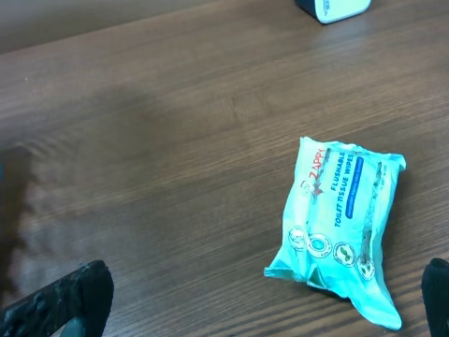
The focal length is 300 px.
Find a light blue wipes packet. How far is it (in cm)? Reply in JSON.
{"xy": [340, 199], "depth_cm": 19.1}
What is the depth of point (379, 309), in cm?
17.5
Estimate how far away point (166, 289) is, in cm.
20.1
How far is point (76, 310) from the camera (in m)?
0.076
